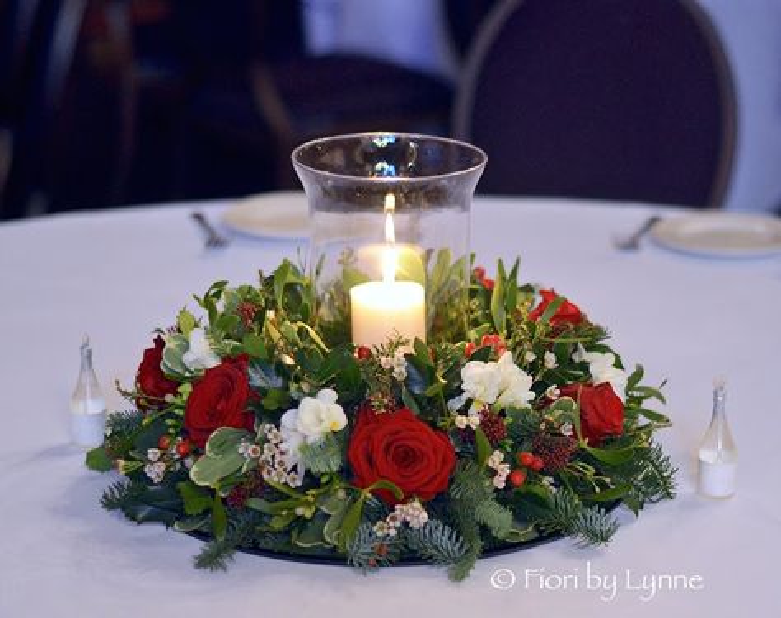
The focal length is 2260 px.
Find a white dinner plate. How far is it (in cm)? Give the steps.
Position in the image: (271, 216)
Edges: (223, 216), (308, 216)
Apparent size = 308 - 223 = 85 px
Physical size ≈ 10.4 cm
Depth = focal length × physical size / apparent size = 2260 × 10.4 / 85 = 276.5 cm
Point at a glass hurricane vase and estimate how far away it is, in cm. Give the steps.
Position in the image: (389, 233)
Edges: (383, 134), (396, 333)
Apparent size = √((396 - 383)² + (333 - 134)²) = 199 px
Physical size ≈ 17.8 cm
Depth = focal length × physical size / apparent size = 2260 × 17.8 / 199 = 202.2 cm
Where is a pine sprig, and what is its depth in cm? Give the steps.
Position in the image: (579, 519)
Edges: (551, 510), (613, 533)
Apparent size = √((613 - 551)² + (533 - 510)²) = 66 px
Physical size ≈ 5.5 cm
Depth = focal length × physical size / apparent size = 2260 × 5.5 / 66 = 188.3 cm
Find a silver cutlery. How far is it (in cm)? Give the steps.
Position in the image: (636, 234)
Edges: (618, 249), (659, 216)
Apparent size = √((659 - 618)² + (249 - 216)²) = 53 px
Physical size ≈ 6.2 cm
Depth = focal length × physical size / apparent size = 2260 × 6.2 / 53 = 264.4 cm
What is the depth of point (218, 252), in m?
2.65
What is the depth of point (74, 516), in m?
1.94
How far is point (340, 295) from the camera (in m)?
2.02
